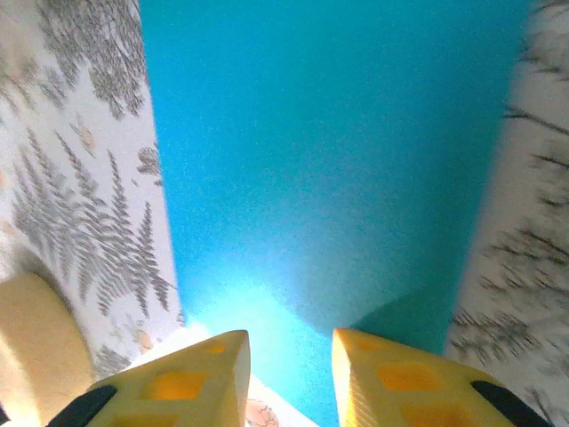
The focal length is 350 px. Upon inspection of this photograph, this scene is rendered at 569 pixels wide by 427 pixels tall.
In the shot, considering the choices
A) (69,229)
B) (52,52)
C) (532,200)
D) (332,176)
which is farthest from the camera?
(69,229)

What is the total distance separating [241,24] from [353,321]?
0.084 metres

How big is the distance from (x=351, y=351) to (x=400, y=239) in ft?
0.091

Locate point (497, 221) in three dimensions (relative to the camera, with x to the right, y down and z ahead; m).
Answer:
(0.043, 0.002, 0.071)

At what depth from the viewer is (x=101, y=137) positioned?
0.143 m

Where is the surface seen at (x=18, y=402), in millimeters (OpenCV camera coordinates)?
(-171, 120, 219)

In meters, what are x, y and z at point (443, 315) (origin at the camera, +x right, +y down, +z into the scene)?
(0.037, 0.024, 0.082)

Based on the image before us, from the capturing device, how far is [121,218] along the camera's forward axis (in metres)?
0.153

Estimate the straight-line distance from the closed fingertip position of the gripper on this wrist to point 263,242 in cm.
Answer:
3.1

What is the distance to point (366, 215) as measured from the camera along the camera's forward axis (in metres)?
0.085

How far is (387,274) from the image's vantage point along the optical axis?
3.38 inches

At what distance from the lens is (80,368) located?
21.9cm

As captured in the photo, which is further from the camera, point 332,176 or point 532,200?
point 332,176

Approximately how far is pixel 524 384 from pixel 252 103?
0.094 m

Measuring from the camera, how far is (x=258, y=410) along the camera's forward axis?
0.137 m

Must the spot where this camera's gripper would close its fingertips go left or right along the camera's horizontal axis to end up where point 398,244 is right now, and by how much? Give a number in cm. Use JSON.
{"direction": "right", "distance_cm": 2.5}

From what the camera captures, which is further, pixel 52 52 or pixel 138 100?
pixel 52 52

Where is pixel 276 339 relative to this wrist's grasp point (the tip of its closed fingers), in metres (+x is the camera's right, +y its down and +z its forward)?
(-0.005, 0.006, 0.023)

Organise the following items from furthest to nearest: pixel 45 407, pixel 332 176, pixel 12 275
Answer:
pixel 12 275 > pixel 45 407 > pixel 332 176

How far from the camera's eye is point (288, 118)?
0.089 m

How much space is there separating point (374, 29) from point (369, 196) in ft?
0.117

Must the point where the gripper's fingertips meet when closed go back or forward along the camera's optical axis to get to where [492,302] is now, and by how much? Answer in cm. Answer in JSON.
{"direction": "back", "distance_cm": 1.7}

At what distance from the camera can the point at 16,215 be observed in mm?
227

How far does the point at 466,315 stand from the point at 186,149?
0.308 ft

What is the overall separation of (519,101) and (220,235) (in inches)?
3.53

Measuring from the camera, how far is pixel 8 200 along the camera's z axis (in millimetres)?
227

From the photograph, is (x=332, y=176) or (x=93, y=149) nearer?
(x=332, y=176)
